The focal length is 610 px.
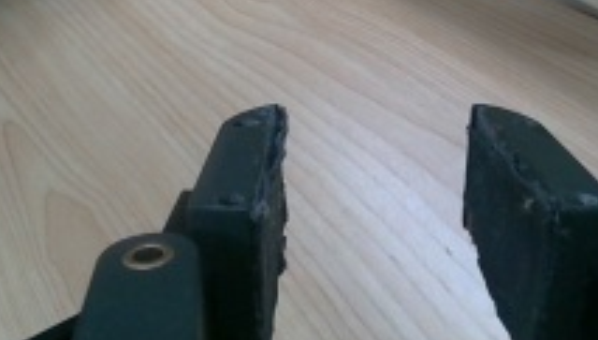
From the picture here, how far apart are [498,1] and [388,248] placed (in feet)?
0.38

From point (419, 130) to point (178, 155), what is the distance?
0.324 feet

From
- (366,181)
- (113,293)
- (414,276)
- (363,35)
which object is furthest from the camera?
(363,35)

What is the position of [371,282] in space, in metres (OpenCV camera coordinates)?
(0.024, 0.036, 0.198)

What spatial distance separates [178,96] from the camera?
0.27 meters

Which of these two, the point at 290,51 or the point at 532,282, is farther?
the point at 290,51

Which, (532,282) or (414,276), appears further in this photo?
(414,276)

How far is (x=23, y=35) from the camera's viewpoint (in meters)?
0.34

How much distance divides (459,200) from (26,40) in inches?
9.88

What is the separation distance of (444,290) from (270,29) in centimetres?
14.6

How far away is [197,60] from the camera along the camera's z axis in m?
0.28

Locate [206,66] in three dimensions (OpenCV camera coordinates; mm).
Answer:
(-42, -47, 276)

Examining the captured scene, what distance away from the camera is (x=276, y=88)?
0.26 meters

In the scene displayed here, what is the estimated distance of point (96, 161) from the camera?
26.5cm

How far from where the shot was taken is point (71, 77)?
0.30 m

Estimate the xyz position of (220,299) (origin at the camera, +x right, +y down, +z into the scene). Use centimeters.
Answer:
(-1.0, 1.6, 8.0)

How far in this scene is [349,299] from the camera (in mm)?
197

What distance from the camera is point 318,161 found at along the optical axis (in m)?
0.23

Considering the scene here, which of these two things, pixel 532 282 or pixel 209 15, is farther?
pixel 209 15

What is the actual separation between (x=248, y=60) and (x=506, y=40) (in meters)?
0.11

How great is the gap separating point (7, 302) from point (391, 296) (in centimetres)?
14.7

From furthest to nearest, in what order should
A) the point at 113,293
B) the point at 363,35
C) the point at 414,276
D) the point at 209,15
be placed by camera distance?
1. the point at 209,15
2. the point at 363,35
3. the point at 414,276
4. the point at 113,293

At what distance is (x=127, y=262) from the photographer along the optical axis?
7.2 centimetres
